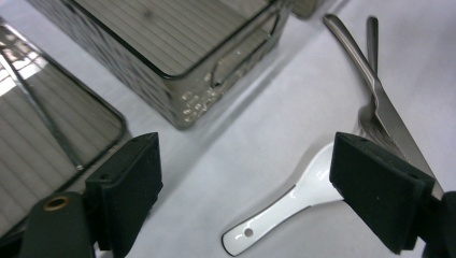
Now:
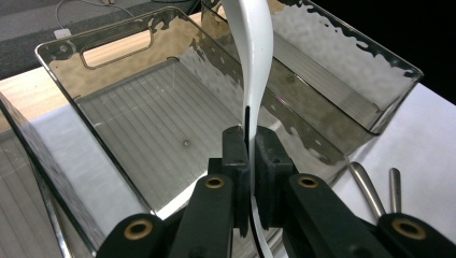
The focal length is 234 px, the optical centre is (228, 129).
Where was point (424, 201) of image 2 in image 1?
[403, 43]
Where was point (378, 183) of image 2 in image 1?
[354, 31]
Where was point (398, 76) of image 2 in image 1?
out of view
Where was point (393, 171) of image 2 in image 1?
[370, 20]
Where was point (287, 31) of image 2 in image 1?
out of view
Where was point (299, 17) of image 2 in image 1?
out of view
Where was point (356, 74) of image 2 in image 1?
out of view
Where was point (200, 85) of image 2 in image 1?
out of view
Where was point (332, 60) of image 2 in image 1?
out of view
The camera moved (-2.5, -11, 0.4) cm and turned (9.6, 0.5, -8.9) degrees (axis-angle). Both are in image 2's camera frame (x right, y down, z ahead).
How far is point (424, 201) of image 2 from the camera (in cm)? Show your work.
In image 1: (403, 43)
Lens distortion: small
Corrected for the turn = (403, 43) rotated by (-9.6, -0.5, 8.9) degrees = (401, 112)
Parallax in y = 112 - 201 = -89 px
Pixels from centre = 112 - 129 = -17 px
Depth = (focal length * move down - pixels from centre * move ahead) / parallax = (234 * (-11) - (-17) * 0.4) / (-89) = (-2574 - (-6.8)) / (-89) = -2567.2 / (-89) = 28.8 cm
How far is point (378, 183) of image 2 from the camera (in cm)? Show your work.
In image 1: (354, 31)
Lens distortion: small
Corrected for the turn = (354, 31) rotated by (-9.6, -0.5, 8.9) degrees = (356, 94)
Parallax in y = 94 - 183 = -89 px
Pixels from centre = 94 - 129 = -35 px
Depth = (focal length * move down - pixels from centre * move ahead) / parallax = (234 * (-11) - (-35) * 0.4) / (-89) = (-2574 - (-14)) / (-89) = -2560 / (-89) = 28.8 cm
